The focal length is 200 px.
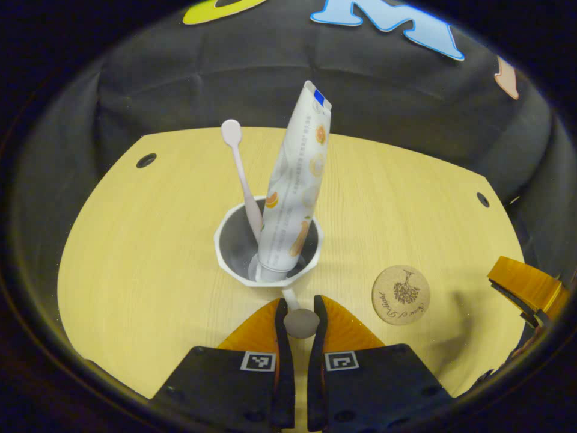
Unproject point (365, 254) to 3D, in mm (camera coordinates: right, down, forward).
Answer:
(110, 61, 257)

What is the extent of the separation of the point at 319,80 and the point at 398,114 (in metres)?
0.239

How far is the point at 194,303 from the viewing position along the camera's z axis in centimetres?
20.4

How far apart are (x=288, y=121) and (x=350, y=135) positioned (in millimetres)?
182

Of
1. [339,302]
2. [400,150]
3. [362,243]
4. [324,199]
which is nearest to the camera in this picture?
[339,302]

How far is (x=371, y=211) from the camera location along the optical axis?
30.7 centimetres

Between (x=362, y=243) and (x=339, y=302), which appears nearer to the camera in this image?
(x=339, y=302)

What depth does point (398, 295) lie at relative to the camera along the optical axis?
0.690ft

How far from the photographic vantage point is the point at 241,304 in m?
0.209

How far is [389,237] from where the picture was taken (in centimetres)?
27.5

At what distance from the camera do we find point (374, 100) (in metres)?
0.389

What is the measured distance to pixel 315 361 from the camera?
6.3 cm

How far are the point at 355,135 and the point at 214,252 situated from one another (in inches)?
19.39

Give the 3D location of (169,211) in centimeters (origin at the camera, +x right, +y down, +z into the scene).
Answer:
(-20.9, -1.0, 29.3)

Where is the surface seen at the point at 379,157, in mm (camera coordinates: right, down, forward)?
(221, -165, 414)

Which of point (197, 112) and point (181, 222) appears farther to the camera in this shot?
point (197, 112)

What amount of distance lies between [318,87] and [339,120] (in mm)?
124

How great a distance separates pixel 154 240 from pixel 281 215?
25.6 cm

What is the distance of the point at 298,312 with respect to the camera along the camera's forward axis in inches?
4.37

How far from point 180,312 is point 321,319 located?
19.8cm

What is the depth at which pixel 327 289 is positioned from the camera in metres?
0.225

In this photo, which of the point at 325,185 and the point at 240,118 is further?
the point at 240,118

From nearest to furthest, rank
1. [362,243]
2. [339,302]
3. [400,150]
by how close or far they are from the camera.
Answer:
[339,302] < [362,243] < [400,150]
